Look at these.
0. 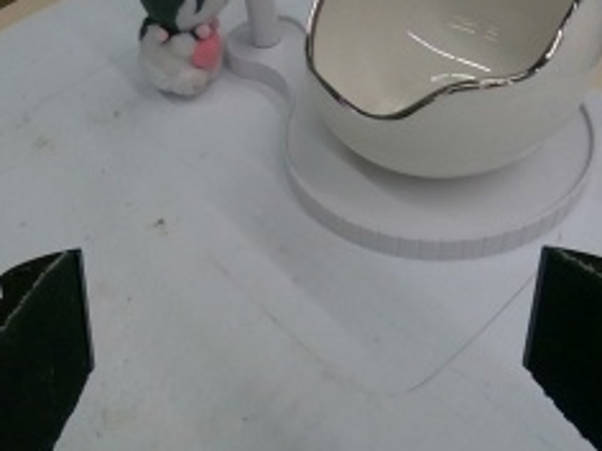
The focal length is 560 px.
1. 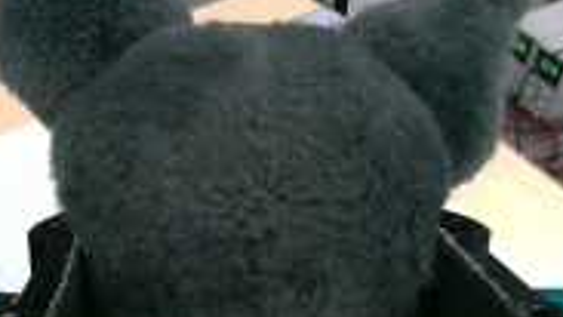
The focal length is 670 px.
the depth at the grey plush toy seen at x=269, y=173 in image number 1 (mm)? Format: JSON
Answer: {"result_mm": 83}
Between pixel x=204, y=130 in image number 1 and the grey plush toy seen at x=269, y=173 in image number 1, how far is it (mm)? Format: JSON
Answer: {"result_mm": 10}
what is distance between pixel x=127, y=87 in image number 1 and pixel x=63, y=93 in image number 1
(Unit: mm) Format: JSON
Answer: {"result_mm": 15}
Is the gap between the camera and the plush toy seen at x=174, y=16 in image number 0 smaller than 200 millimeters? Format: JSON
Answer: {"result": false}
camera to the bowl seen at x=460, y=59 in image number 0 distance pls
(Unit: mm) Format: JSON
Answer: {"result_mm": 320}
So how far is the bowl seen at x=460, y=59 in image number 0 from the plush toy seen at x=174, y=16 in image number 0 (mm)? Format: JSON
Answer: {"result_mm": 169}
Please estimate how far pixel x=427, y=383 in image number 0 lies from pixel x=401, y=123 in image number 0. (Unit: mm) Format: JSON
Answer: {"result_mm": 111}
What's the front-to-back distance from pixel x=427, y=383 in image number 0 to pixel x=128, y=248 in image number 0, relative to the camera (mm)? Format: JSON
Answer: {"result_mm": 62}
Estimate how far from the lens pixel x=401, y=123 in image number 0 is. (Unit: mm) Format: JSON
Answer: {"result_mm": 240}
